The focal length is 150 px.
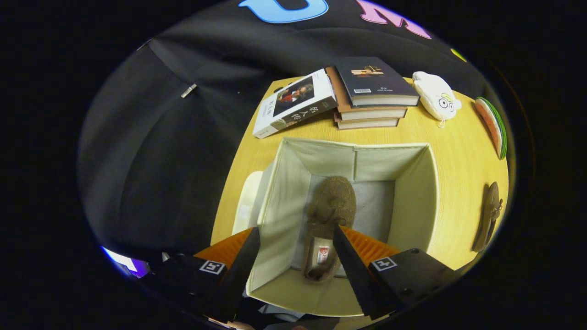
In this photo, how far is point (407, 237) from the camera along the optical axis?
0.498 feet

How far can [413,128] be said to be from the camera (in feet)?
0.981

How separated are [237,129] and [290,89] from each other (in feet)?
1.529

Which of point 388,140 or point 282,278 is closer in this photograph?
point 282,278

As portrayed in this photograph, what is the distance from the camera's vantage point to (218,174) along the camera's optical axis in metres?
0.699

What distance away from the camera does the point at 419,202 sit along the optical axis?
14.3 centimetres

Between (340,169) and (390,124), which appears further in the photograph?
(390,124)

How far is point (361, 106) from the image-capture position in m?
0.277

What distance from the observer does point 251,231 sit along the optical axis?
13.4cm

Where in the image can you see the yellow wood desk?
(451, 151)

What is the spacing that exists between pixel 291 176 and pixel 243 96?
72.8 centimetres

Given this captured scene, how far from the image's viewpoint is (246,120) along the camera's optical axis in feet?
2.452

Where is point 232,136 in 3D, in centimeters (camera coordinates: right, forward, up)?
(-35.4, 75.2, 21.4)

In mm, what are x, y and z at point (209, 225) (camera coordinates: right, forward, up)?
(-461, 642, -329)

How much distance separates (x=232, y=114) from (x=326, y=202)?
729 millimetres

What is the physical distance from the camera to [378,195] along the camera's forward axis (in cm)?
27.3

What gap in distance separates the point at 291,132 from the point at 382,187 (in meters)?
0.295

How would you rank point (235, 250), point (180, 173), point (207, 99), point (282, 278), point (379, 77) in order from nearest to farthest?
point (235, 250) → point (282, 278) → point (379, 77) → point (180, 173) → point (207, 99)
